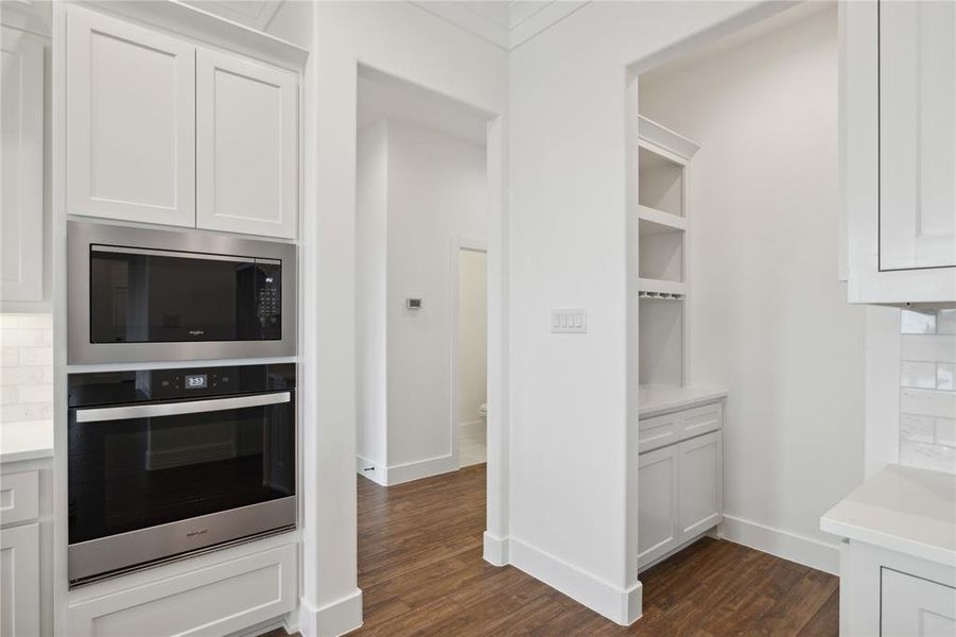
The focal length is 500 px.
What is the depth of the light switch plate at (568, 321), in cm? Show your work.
Endpoints: (551, 321), (587, 321)
Real size: about 17.6 cm
Size in pixels = 587 - 551 = 36 px
Depth = focal length * real size / size in pixels = 500 * 17.6 / 36 = 244.4 cm
